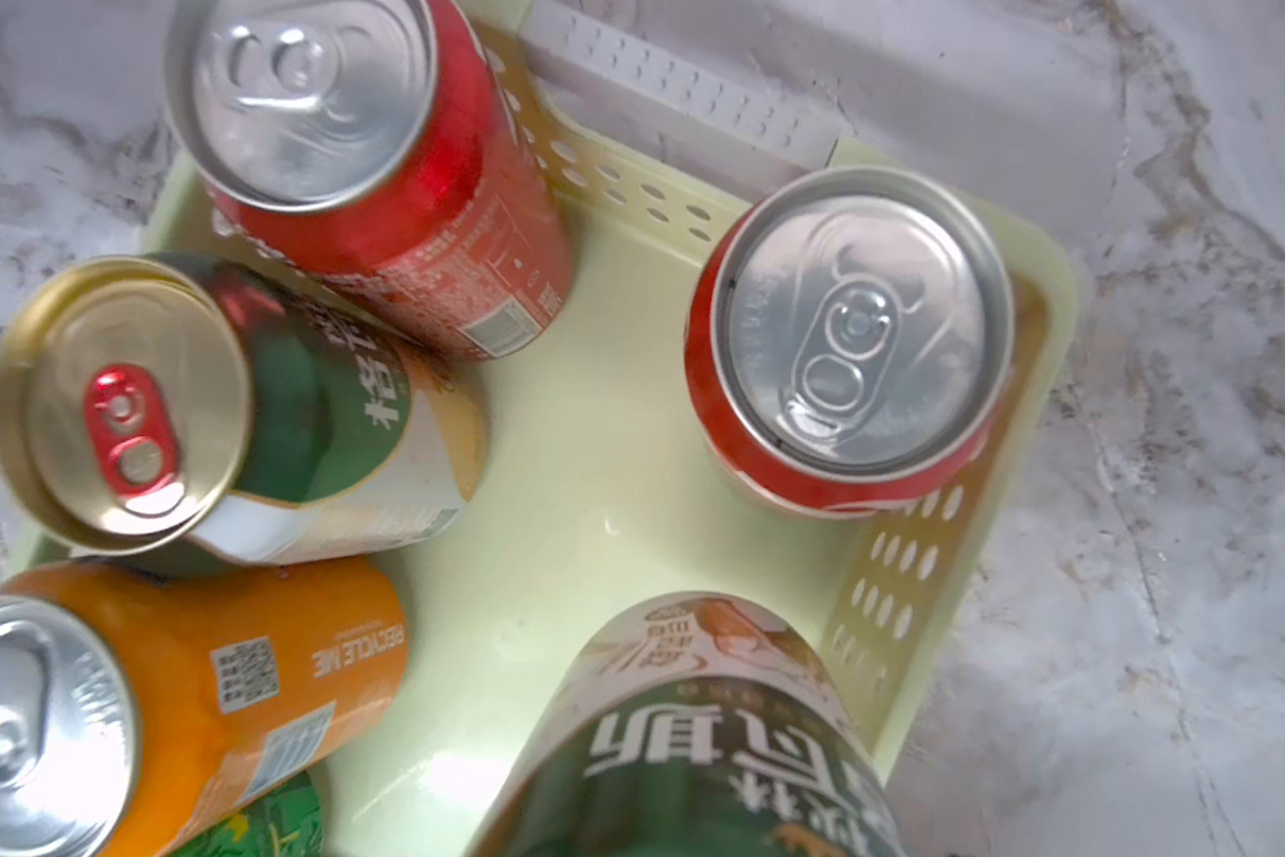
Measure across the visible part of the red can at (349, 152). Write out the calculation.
True size ~ 6.1 cm
Edge pixels: (222, 217), (493, 81)
Apparent size = sqrt((493 - 222)**2 + (217 - 81)**2) = 303 px
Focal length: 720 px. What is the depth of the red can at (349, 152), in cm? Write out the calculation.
Depth = focal length * true size / apparent size = 720 * 6.1 / 303 = 14.5 cm
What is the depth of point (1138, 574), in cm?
23.8
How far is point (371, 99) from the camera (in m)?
0.140
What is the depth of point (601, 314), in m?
0.248
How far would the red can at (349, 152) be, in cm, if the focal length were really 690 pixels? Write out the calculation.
Depth = focal length * true size / apparent size = 690 * 6.1 / 303 = 13.9 cm
